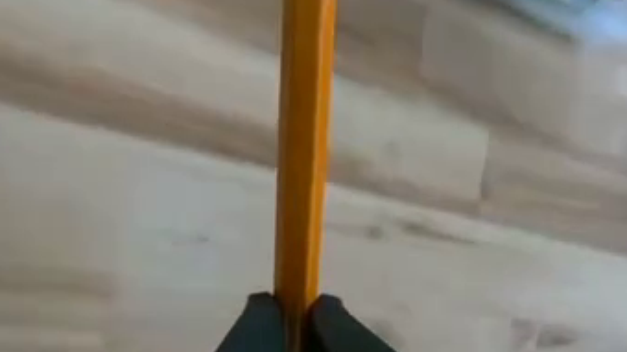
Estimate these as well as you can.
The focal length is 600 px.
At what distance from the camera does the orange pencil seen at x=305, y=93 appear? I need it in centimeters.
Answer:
The orange pencil seen at x=305, y=93 lies at roughly 8.9 cm from the camera.
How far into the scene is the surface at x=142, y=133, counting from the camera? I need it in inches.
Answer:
The camera is separated from the surface at x=142, y=133 by 8.1 in.
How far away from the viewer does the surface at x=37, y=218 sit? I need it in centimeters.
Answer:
The depth of the surface at x=37, y=218 is 18.6 cm.
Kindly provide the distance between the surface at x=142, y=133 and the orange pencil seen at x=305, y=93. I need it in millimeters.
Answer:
The real-world distance between the surface at x=142, y=133 and the orange pencil seen at x=305, y=93 is approximately 131 mm.
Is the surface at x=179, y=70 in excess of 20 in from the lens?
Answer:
No
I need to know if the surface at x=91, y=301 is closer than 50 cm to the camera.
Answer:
Yes
